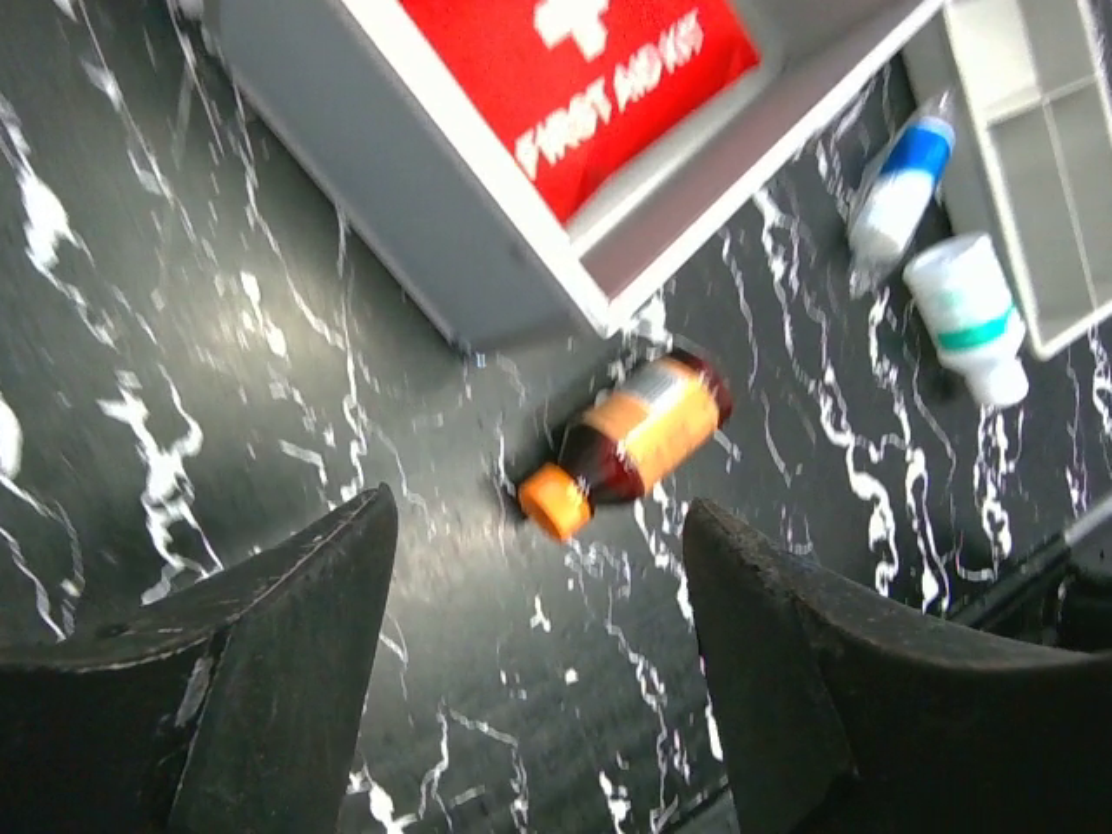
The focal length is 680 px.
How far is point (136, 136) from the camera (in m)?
0.242
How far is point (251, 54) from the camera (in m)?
0.229
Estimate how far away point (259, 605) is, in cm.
8.5
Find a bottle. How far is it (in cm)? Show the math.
Pixel: (628, 442)
Edge pixels: (535, 522), (711, 367)
Apparent span = sqrt((711 - 535)^2 + (522 - 367)^2) = 235 px
True span ≈ 10.2 cm
Depth = focal length * true span / apparent span = 680 * 10.2 / 235 = 29.5 cm
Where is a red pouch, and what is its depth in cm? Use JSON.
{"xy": [577, 82], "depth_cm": 27.4}
